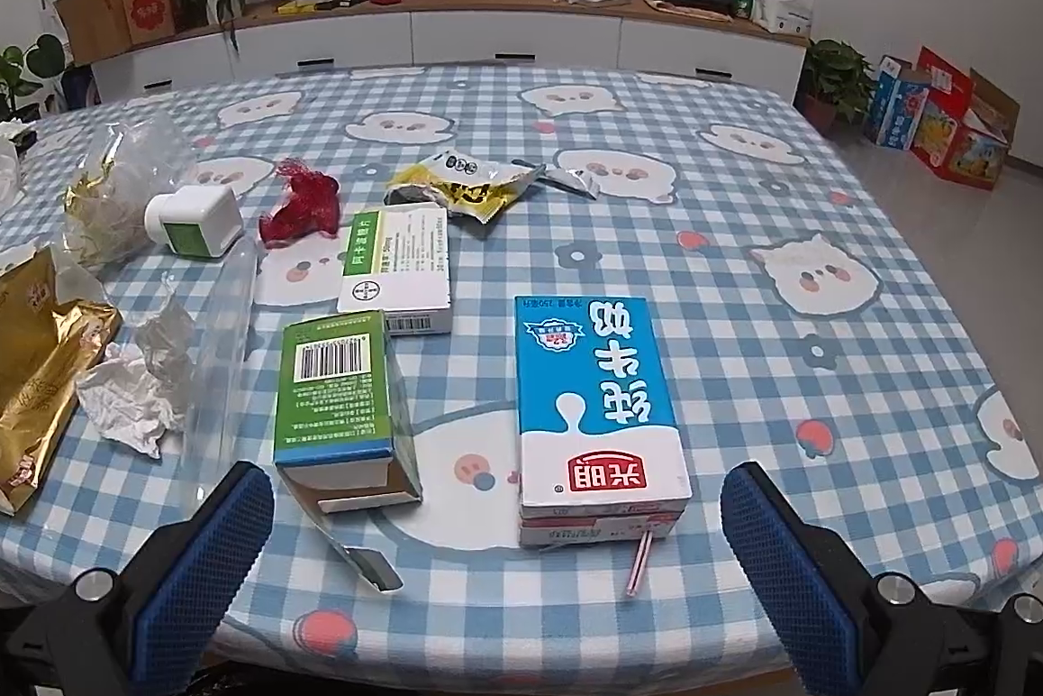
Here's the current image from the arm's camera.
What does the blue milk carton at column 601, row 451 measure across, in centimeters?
6.2
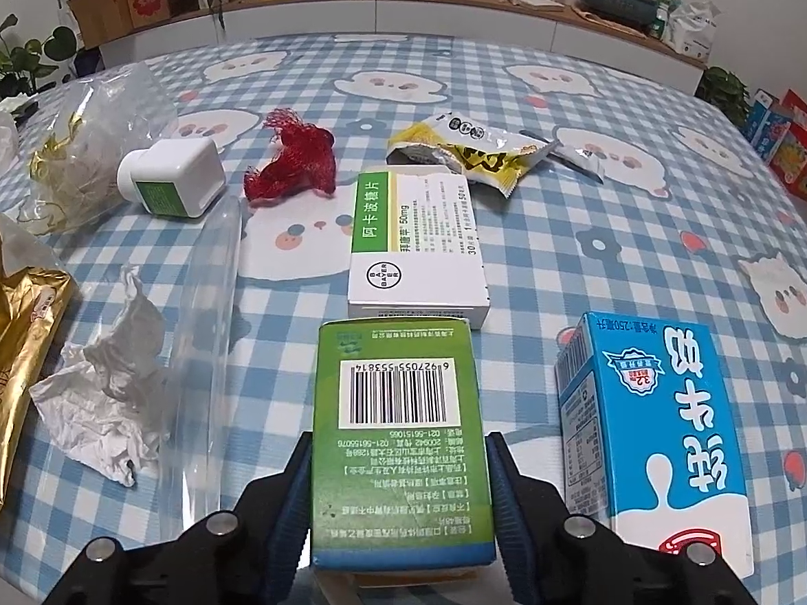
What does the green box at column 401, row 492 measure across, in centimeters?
4.5
